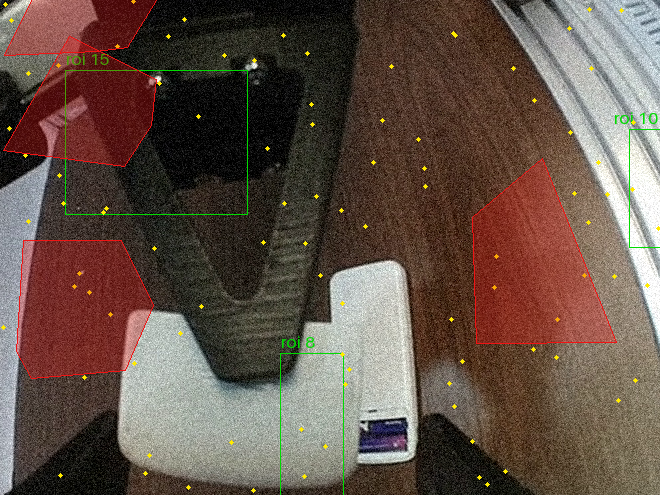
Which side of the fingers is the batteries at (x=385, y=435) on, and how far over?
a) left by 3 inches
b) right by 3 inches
b) right by 3 inches
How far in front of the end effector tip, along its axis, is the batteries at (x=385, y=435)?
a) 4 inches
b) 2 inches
a) 4 inches
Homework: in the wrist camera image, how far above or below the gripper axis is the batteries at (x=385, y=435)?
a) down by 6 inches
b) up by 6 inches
a) down by 6 inches
